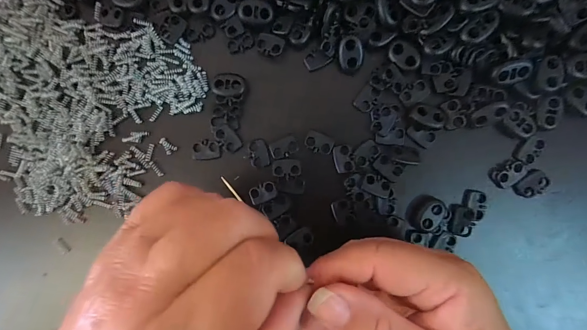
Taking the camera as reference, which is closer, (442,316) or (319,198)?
(442,316)

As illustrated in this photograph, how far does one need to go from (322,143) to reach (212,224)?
10.2 centimetres

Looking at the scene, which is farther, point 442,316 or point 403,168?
point 403,168

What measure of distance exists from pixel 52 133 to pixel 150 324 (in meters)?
0.17

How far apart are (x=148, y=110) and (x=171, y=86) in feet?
0.07

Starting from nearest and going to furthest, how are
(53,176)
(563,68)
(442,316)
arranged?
(442,316), (563,68), (53,176)

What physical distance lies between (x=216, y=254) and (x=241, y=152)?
0.10m

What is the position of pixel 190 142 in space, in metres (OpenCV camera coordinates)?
(-0.066, -0.014, 0.195)

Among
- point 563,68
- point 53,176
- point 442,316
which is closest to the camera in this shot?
point 442,316

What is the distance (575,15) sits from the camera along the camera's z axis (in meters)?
0.17

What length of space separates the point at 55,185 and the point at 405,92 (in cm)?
22.9

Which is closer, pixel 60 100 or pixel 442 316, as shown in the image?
pixel 442 316

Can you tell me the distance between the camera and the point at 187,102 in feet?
0.63

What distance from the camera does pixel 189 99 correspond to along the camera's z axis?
0.19 metres

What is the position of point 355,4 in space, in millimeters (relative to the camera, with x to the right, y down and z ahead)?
(36, -93, 175)

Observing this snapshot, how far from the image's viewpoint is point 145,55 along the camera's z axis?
7.55 inches

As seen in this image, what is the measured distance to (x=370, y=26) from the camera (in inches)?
6.98

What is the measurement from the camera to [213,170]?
19.5 centimetres

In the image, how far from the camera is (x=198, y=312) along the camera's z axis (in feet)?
0.30

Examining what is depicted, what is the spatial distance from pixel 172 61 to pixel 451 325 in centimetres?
20.4

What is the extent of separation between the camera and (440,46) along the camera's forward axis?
0.17 metres

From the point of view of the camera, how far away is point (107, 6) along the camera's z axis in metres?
0.19

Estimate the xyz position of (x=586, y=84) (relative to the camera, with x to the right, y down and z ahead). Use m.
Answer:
(0.170, -0.047, 0.176)
